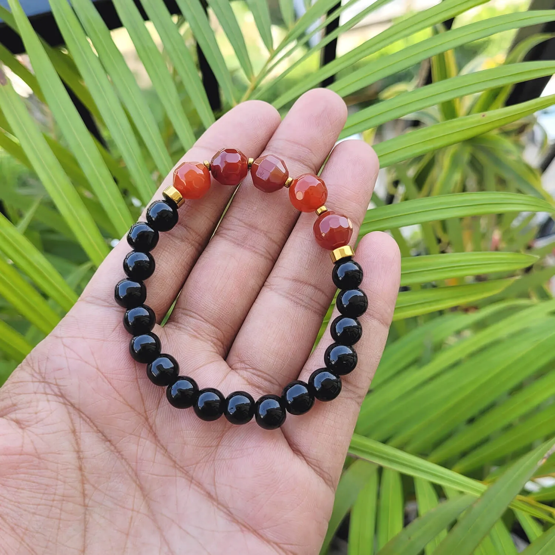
Looking through the camera, the black obsidian bead seen at <297, 398> is about 166 millimeters away.
The red carnelian bead seen at <332, 230> is approximately 10 millimeters in width.
A grasp on the beaded bracelet requires a jaw opening of about 60 millimeters.
